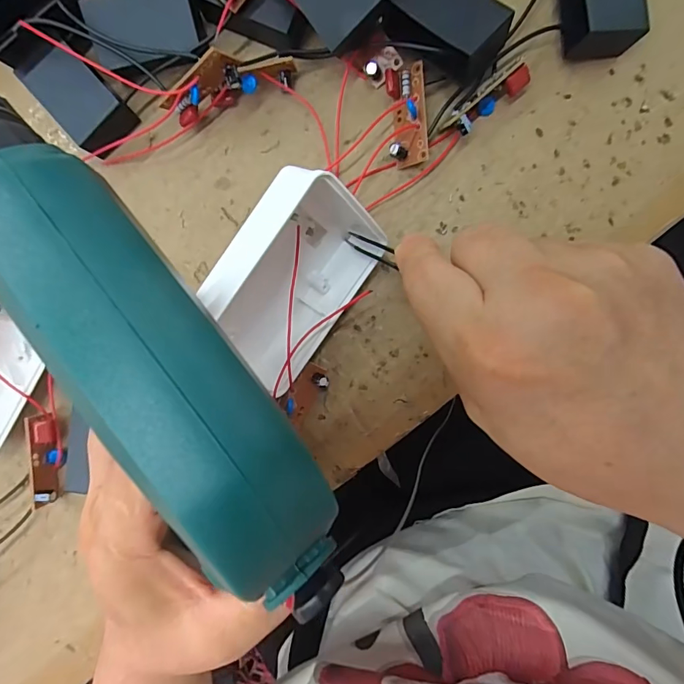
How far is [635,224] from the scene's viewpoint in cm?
19.9

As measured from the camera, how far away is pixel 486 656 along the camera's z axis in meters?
0.24

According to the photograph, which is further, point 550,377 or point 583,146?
point 583,146

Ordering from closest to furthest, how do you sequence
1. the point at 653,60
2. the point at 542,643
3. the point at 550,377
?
the point at 550,377 → the point at 653,60 → the point at 542,643

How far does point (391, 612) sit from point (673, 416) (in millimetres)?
240

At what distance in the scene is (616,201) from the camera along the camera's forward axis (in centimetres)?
20.1

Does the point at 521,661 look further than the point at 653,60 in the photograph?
Yes

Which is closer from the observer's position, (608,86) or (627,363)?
(627,363)

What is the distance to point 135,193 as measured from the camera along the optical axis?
21.8 centimetres

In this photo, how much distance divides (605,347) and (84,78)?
0.25 m

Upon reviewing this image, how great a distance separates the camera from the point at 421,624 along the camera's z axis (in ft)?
0.86

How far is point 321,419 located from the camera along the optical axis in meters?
0.21

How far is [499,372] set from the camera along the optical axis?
118mm

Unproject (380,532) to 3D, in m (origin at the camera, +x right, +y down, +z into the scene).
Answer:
(0.034, 0.165, 0.374)

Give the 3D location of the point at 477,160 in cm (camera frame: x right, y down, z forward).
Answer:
(6.4, -8.6, 20.6)

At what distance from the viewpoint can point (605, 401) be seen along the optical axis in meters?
0.12

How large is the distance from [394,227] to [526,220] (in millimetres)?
62

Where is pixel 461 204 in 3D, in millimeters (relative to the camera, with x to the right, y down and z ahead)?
(57, -66, 208)

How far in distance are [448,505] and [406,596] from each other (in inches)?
3.71

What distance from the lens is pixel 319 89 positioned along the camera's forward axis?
21.1cm

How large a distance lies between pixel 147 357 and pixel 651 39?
256 mm

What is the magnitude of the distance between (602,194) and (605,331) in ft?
0.39

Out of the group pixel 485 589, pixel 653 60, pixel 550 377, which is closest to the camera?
pixel 550 377
